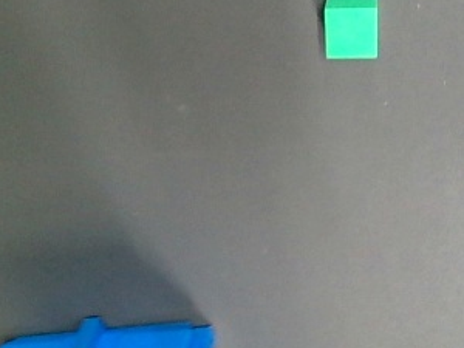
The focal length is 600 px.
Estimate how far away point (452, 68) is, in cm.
44.7
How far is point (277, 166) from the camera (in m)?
0.504
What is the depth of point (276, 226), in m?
0.537
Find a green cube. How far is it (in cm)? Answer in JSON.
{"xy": [348, 13], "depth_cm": 39.6}
